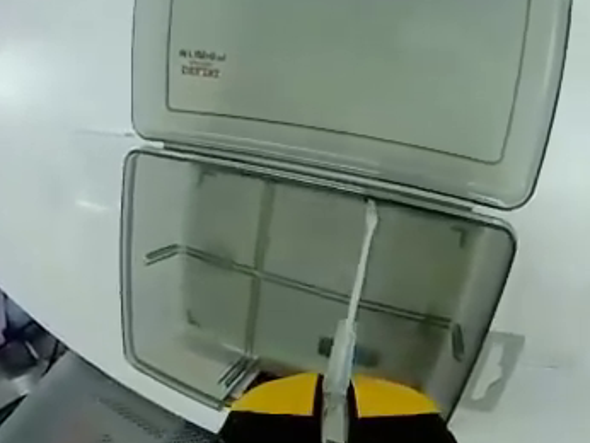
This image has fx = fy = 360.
the open lid at 345,23 distance from the divider at 294,280 - 12.3 cm.
farther from viewpoint the divider at 294,280 vs the open lid at 345,23 - The divider.
more remote of the spot at 415,235 and the spot at 481,155 - The spot at 415,235.
the spot at 52,281 minus the spot at 422,94 depth - 15.9 cm.
direct distance the spot at 297,162–the spot at 52,281 - 27.3 cm.
the spot at 297,162 observed depth - 13.0 cm.
